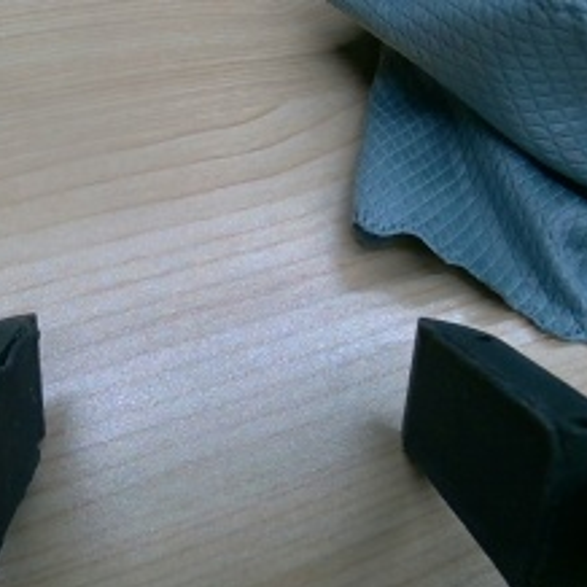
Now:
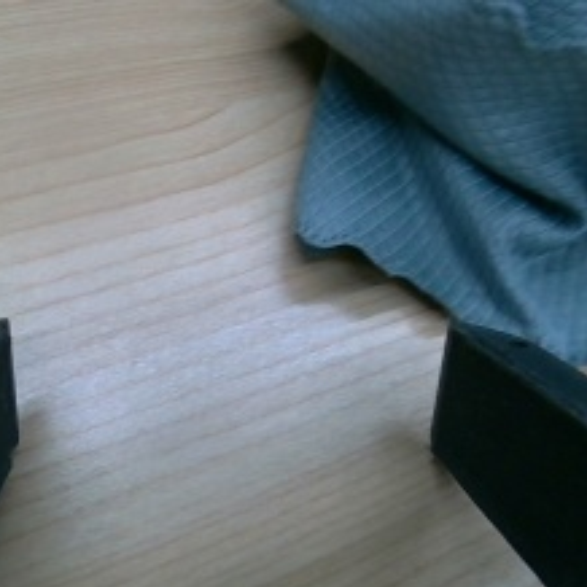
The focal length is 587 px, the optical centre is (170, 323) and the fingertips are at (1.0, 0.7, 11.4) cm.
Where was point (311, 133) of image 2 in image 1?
[366, 129]
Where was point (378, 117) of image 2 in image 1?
[432, 114]
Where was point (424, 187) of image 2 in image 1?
[477, 181]
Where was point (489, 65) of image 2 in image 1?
[550, 60]
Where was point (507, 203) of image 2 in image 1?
[561, 197]
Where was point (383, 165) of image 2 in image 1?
[437, 160]
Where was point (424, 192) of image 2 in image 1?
[477, 186]
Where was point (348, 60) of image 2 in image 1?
[404, 58]
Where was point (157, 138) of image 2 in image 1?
[215, 133]
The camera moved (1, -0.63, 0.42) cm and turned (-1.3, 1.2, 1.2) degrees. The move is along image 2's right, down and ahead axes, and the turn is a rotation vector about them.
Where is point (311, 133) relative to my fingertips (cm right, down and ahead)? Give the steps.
In image 1: (366, 129)
Lens distortion: small
With the camera's turn undone = (366, 129) rotated by (1.3, -1.2, -1.2) degrees = (350, 112)
Parallax in x = 350 - 311 = 39 px
Pixels from centre = 350 - 170 = 180 px
Depth = (focal length * move right - pixels from centre * move ahead) / parallax = (587 * 1 - 180 * 0.42) / 39 = (587 - 75.6) / 39 = 511.4 / 39 = 13.1 cm
Right of the camera = (x - centre x) * depth / focal length = (311 - 170) * 13.1 / 587 = 3.1 cm
Down from the camera = (y - centre y) * depth / focal length = (133 - 323) * 13.1 / 587 = -4.2 cm
From the fingertips = (right, down, depth) - fingertips = (3.1, -4.2, 13.1) - (1.0, 0.7, 11.4) = (2.1, -4.9, 1.7) cm
Is that point where the fingertips would close? no
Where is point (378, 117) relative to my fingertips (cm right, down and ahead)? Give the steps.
In image 1: (432, 114)
Lens distortion: small
With the camera's turn undone = (432, 114) rotated by (1.3, -1.2, -1.2) degrees = (415, 96)
Parallax in x = 415 - 378 = 37 px
Pixels from centre = 415 - 170 = 245 px
Depth = (focal length * move right - pixels from centre * move ahead) / parallax = (587 * 1 - 245 * 0.42) / 37 = (587 - 102.9) / 37 = 484.1 / 37 = 13.1 cm
Right of the camera = (x - centre x) * depth / focal length = (378 - 170) * 13.1 / 587 = 4.6 cm
Down from the camera = (y - centre y) * depth / focal length = (117 - 323) * 13.1 / 587 = -4.6 cm
From the fingertips = (right, down, depth) - fingertips = (4.6, -4.6, 13.1) - (1.0, 0.7, 11.4) = (3.6, -5.3, 1.7) cm
Is that point where the fingertips would close? no
